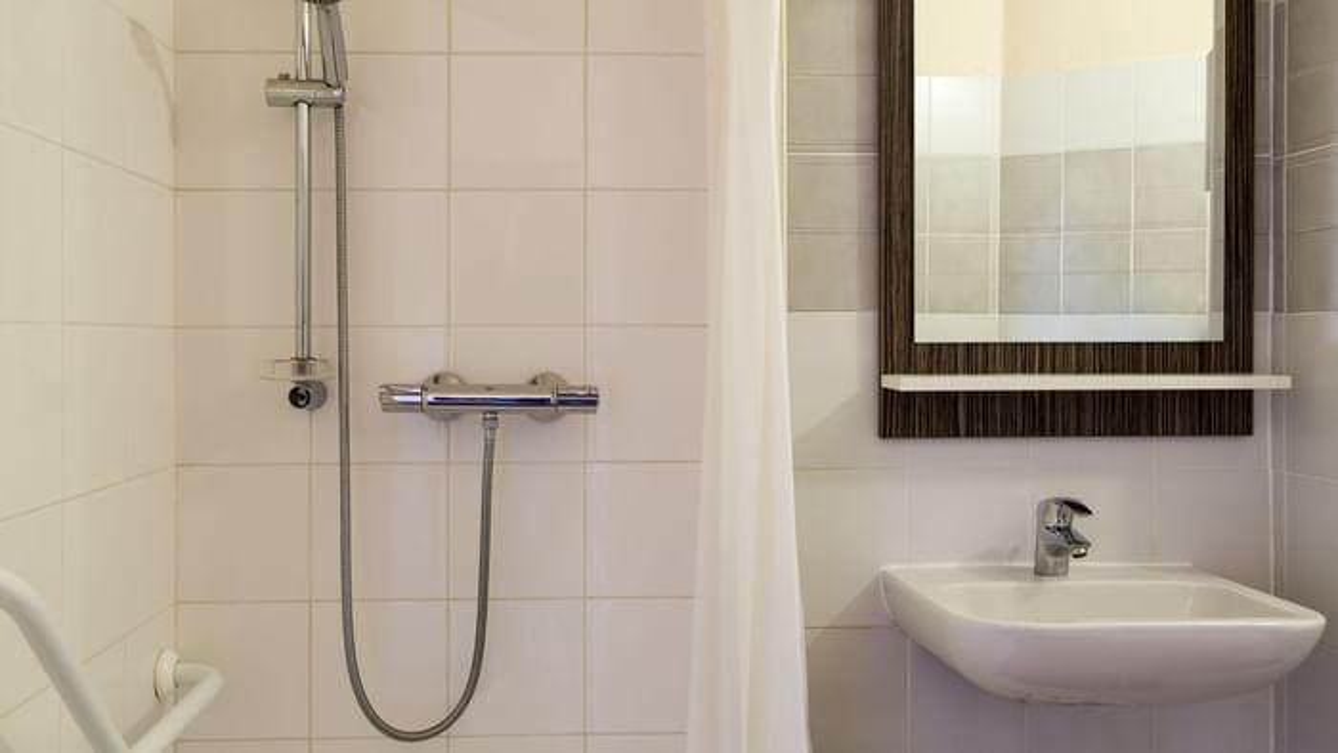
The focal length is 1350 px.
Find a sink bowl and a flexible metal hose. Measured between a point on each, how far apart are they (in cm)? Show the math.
Sink bowl: at (1100, 633), depth ≈ 180.8 cm
Flexible metal hose: at (346, 480), depth ≈ 193.5 cm
Difference in the image plane ≈ 105.7 cm
Depth difference = 193.5 − 180.8 = 12.7 cm
Straight-line distance = √(difference in the image plane² + depth difference²) = √(105.7² + 12.7²) = 106.5 cm
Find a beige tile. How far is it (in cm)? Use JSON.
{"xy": [849, 541], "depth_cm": 211.9}
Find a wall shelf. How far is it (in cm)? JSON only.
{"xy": [1082, 383], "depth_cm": 200.1}
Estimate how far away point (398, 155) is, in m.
2.005
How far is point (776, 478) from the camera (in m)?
1.611
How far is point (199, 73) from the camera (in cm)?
198.4
